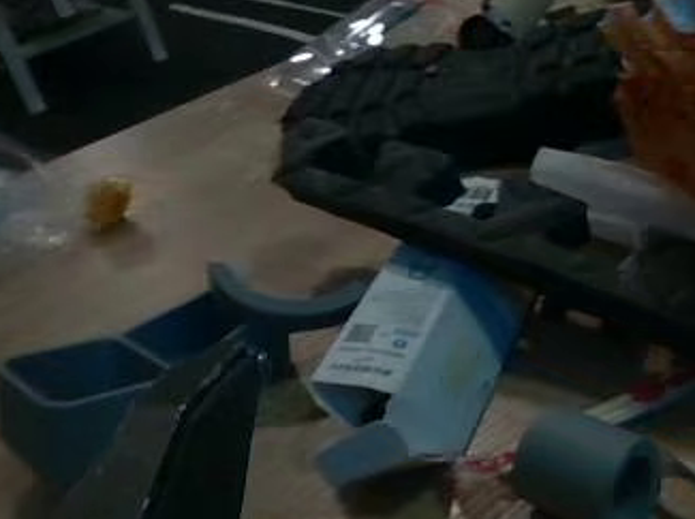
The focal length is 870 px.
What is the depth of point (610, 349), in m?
0.304
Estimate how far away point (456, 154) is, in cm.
43.6
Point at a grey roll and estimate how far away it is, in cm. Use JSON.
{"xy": [587, 470], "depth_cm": 22.8}
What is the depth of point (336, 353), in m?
0.286
